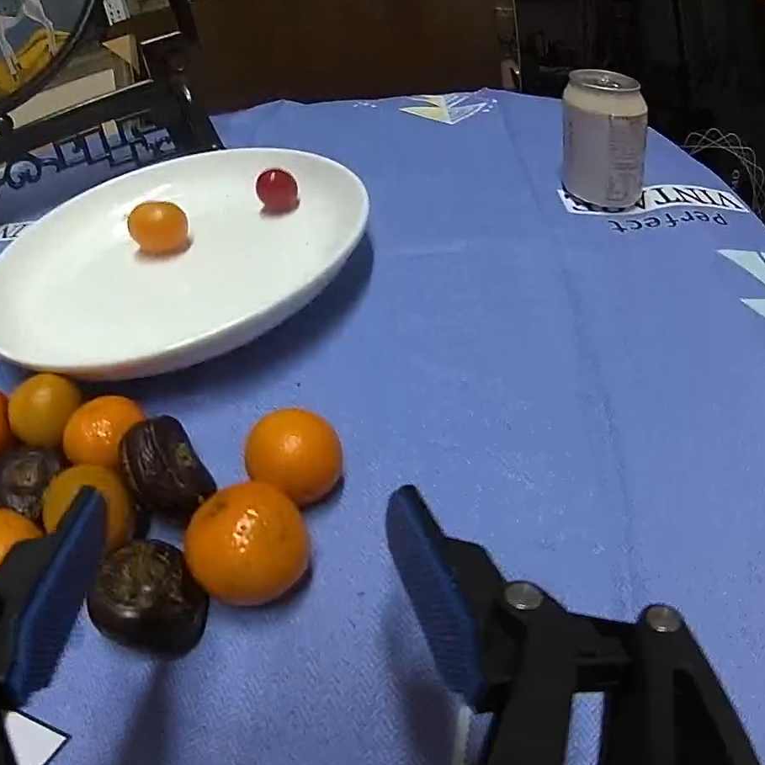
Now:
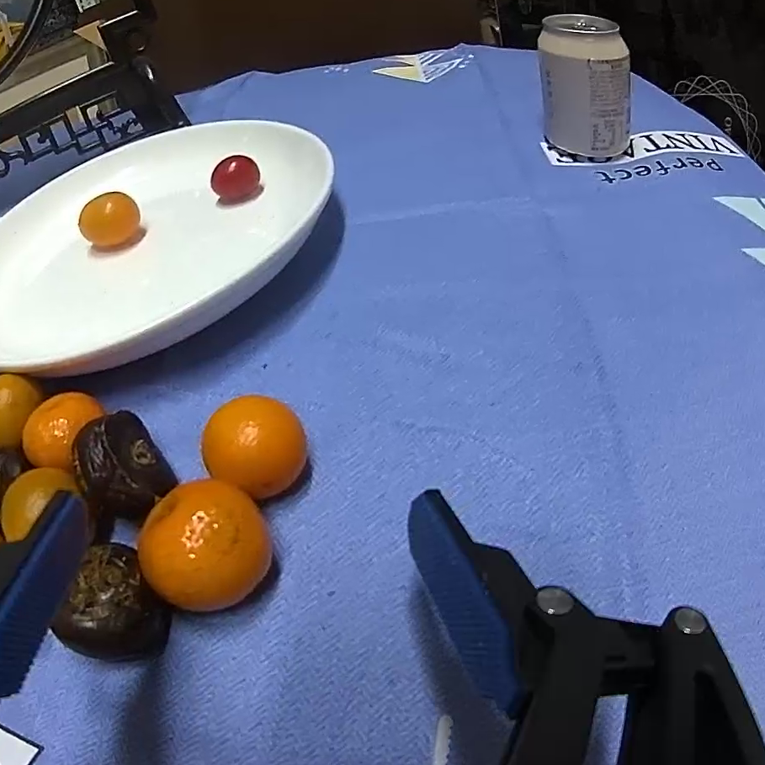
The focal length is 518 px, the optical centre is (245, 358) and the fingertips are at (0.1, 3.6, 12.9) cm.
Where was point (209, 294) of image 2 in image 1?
[256, 311]
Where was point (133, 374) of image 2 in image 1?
[171, 383]
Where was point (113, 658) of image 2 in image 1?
[150, 649]
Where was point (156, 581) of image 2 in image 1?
[203, 574]
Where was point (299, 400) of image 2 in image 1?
[333, 415]
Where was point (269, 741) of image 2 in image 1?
[300, 730]
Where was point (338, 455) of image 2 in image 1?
[369, 468]
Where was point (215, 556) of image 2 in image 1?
[263, 552]
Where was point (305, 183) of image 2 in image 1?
[342, 212]
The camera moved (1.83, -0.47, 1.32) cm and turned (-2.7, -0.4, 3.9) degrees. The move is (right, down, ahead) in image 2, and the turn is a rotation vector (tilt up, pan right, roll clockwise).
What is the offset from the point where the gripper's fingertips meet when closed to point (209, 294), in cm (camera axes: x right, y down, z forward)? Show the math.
In image 1: (256, 311)
Lens distortion: small
Without the rotation = (256, 311) rotated by (2.7, 0.4, -3.9) degrees = (256, 286)
Disparity in x = 256 − 209 = 47 px
Pixels from centre = 256 − 245 = 11 px
Depth = (focal length × move right − pixels from centre × move ahead) / disparity = (518 × 1.83 − 11 × 1.32) / 47 = (947.94 − 14.52) / 47 = 933.42 / 47 = 19.9 cm
Right of the camera = (x − centre x) × depth / focal length = (209 − 245) × 19.9 / 518 = -1.4 cm
Down from the camera = (y − centre y) × depth / focal length = (294 − 358) × 19.9 / 518 = -2.5 cm
From the fingertips = (right, down, depth) − fingertips = (-1.4, -2.5, 19.9) − (0.1, 3.6, 12.9) = (-1.5, -6.1, 7.0) cm
Between the fingers? no
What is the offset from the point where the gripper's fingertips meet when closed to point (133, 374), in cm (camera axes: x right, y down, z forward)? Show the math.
In image 1: (171, 383)
Lens distortion: small
Without the rotation = (171, 383) rotated by (2.7, 0.4, -3.9) degrees = (176, 363)
Disparity in x = 176 − 133 = 43 px
Pixels from centre = 176 − 245 = -69 px
Depth = (focal length × move right − pixels from centre × move ahead) / disparity = (518 × 1.83 − (-69) × 1.32) / 43 = (947.94 − (-91.08)) / 43 = 1039.02 / 43 = 24.2 cm
Right of the camera = (x − centre x) × depth / focal length = (133 − 245) × 24.2 / 518 = -5.2 cm
Down from the camera = (y − centre y) × depth / focal length = (374 − 358) × 24.2 / 518 = 0.7 cm
From the fingertips = (right, down, depth) − fingertips = (-5.2, 0.7, 24.2) − (0.1, 3.6, 12.9) = (-5.3, -2.9, 11.3) cm
Between the fingers? no
